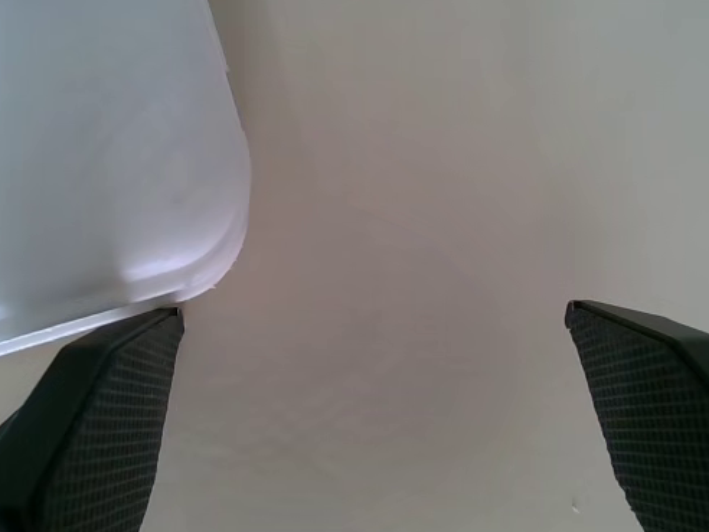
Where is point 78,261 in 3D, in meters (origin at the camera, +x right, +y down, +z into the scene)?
(-0.046, -0.001, 0.094)

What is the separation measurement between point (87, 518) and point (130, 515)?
0.51 inches

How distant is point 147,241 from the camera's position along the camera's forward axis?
0.098 m

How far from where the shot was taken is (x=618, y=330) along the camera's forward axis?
0.086m

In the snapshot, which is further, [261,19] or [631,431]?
[261,19]

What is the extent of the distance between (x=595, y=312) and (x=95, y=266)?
0.275ft

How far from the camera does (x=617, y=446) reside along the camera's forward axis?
0.285 ft

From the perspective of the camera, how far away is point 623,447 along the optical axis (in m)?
0.085

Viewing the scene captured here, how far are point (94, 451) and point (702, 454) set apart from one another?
0.235 ft

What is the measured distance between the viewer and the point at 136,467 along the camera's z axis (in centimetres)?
7.5

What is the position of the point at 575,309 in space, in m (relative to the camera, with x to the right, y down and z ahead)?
(0.039, 0.008, 0.101)

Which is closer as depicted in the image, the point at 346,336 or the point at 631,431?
the point at 631,431

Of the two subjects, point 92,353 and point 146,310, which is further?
point 146,310

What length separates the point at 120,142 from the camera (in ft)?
0.317

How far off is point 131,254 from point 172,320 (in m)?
0.014

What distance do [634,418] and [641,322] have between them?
14mm

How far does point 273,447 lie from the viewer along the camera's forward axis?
0.355 feet

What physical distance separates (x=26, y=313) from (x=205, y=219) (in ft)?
0.110

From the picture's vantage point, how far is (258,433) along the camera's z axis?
0.353 ft

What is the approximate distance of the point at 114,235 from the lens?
95mm

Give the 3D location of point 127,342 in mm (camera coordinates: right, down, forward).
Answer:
(-31, 10, 76)
